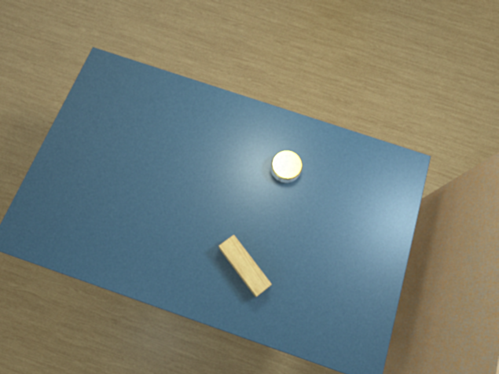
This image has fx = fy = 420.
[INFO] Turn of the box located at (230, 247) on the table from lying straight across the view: 52°
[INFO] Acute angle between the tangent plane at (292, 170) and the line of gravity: 89°
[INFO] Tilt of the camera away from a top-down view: 17°
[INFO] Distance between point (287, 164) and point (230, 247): 10.7 inches
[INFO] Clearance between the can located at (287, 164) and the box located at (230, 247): 7.9 inches
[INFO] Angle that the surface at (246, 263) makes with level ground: 0°
